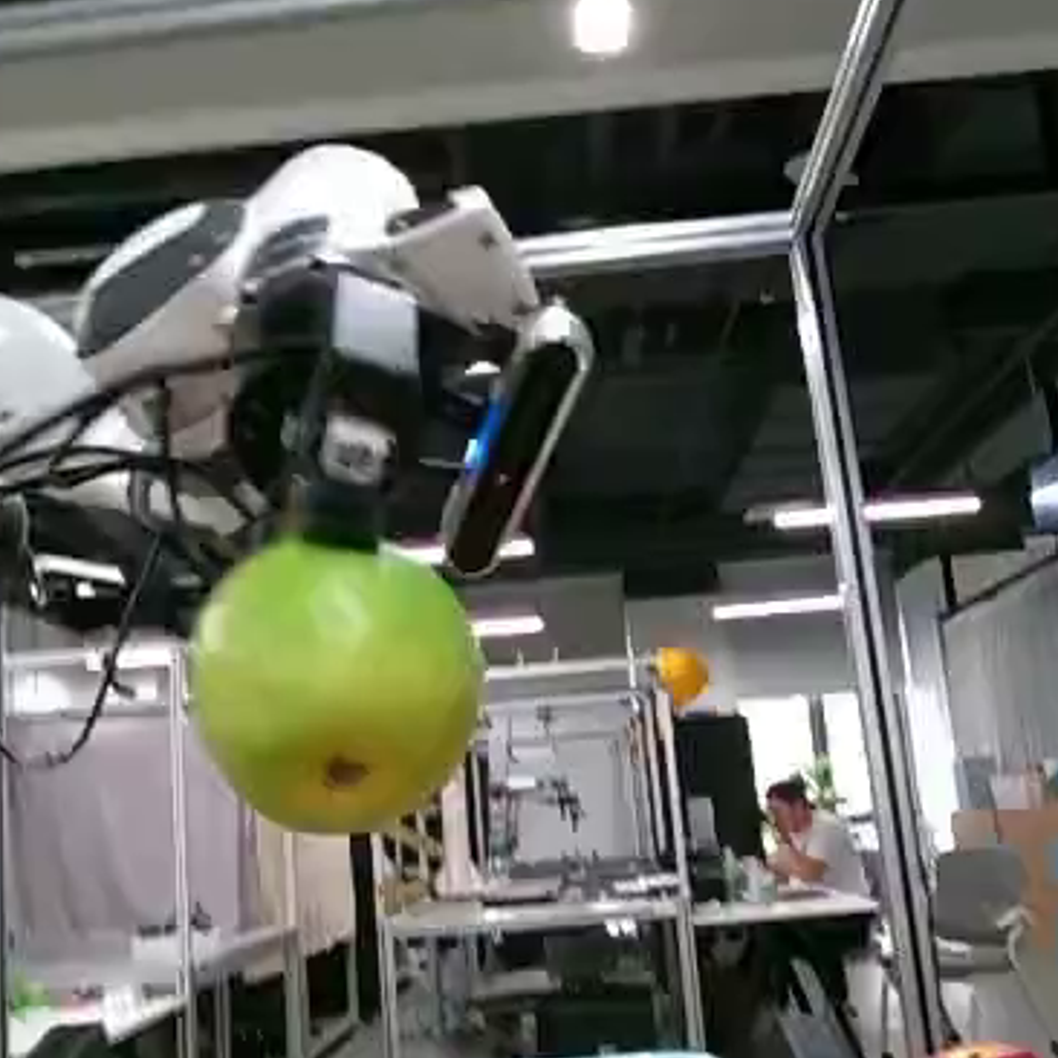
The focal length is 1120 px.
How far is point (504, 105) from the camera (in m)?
2.613
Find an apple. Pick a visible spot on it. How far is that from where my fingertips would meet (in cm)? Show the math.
Where the fingertips would meet: pixel (454, 1021), depth ~ 15.6 cm
Apple: pixel (339, 683), depth ~ 32.7 cm
Forward = object depth - fingertip depth = 32.7 - 15.6 = 17.1 cm
Right of the fingertips ~ -4.3 cm
Down from the fingertips ~ -3.9 cm
Straight-line distance = sqrt(forward**2 + right**2 + down**2) = sqrt(17.1**2 + (-4.3)**2 + (-3.9)**2) = 18.1 cm
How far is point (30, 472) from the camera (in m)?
0.568
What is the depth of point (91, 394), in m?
0.443
